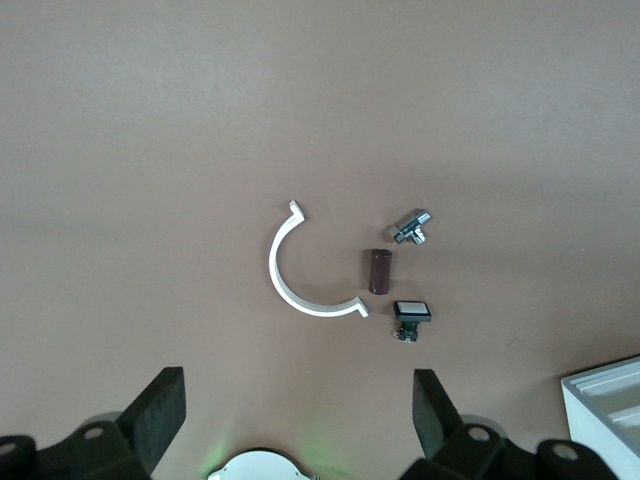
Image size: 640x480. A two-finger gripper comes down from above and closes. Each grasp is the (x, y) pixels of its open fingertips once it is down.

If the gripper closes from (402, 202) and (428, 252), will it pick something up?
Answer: Yes

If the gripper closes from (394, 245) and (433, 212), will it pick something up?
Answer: Yes

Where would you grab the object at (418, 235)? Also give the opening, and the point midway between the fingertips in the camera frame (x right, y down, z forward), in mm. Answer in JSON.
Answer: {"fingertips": [[401, 213], [424, 245]], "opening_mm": 59, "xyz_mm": [128, -21, 552]}

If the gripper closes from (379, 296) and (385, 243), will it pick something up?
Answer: Yes

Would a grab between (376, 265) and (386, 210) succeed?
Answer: No

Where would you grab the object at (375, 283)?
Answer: [[363, 269], [395, 271]]

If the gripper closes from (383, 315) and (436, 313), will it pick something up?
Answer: Yes

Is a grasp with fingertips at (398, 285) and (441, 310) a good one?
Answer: No

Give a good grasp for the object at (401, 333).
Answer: [[385, 315], [433, 314]]

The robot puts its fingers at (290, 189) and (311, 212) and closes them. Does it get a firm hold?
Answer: No

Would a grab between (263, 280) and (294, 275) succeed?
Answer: Yes

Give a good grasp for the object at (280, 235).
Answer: [[275, 293], [293, 282]]

